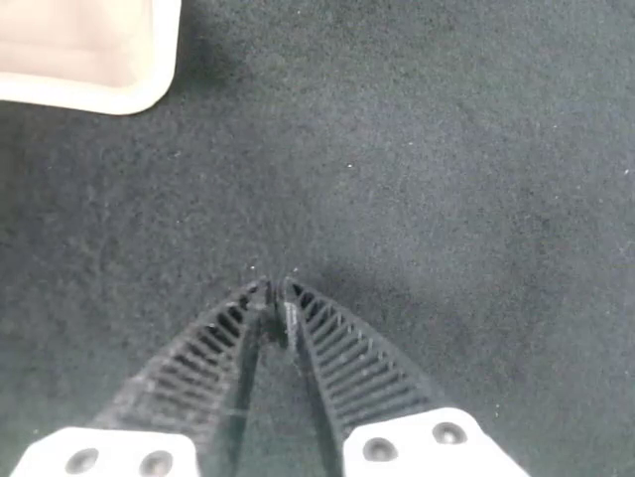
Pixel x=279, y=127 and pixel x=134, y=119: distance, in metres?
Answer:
about 0.050 m
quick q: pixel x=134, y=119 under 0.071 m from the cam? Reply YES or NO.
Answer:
NO
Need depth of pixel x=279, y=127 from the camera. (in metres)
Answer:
about 0.164 m
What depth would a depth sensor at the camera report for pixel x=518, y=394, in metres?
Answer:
about 0.168 m
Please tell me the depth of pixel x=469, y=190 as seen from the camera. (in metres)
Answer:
about 0.174 m
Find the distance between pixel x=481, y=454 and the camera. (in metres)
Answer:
about 0.075 m
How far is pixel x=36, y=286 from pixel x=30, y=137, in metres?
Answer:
about 0.049 m
